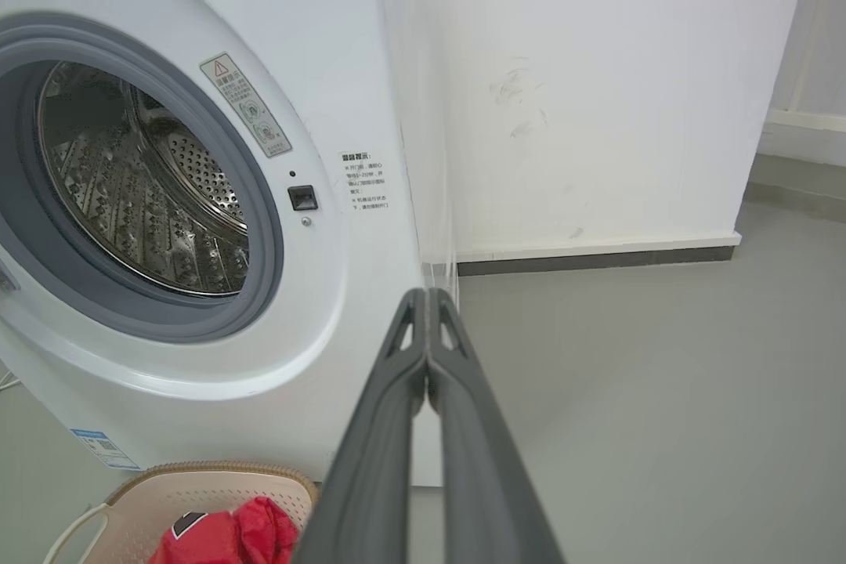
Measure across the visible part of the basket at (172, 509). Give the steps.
Real size ≈ 29.2 cm
Endpoints: (61, 534), (309, 479)
Apparent size = √((309 - 61)² + (534 - 479)²) = 254 px
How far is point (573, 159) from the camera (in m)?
0.85
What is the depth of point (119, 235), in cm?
64.5
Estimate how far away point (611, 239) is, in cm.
95.1
